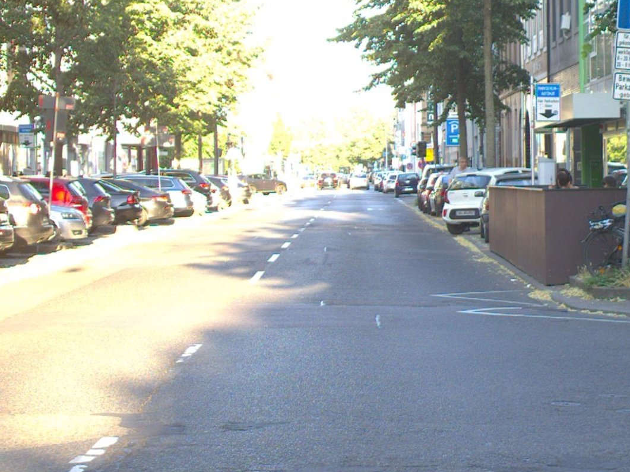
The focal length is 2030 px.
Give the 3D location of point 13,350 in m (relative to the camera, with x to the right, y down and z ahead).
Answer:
(-2.65, 1.00, 18.00)

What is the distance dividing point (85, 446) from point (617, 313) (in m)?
11.1

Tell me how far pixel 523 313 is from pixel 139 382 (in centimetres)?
805

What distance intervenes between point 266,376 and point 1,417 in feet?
10.0

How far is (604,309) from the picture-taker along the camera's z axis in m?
22.8

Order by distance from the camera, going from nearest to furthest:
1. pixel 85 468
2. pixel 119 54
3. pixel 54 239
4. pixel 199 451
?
pixel 85 468 → pixel 199 451 → pixel 54 239 → pixel 119 54

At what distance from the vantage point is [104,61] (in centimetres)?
5162

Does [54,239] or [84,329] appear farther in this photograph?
[54,239]

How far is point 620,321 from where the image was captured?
2097 cm

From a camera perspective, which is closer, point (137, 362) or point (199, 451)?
point (199, 451)

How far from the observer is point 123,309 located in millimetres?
23292

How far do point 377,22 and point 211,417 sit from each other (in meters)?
50.7

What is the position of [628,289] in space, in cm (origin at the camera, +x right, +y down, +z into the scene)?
(359, 61, 2319)

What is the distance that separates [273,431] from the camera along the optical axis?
39.7 feet

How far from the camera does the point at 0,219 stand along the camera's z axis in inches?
1250

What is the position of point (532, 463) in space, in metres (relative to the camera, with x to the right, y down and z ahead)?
(1.15, 1.20, 10.78)

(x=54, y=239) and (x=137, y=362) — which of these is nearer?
(x=137, y=362)

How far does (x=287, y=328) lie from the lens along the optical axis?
20084 millimetres

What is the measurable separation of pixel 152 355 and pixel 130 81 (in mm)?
35873

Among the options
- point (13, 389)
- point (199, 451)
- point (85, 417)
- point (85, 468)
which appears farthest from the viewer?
point (13, 389)

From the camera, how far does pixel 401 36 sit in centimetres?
6279

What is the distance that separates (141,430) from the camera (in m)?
12.4

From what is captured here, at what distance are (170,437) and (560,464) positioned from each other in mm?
2468
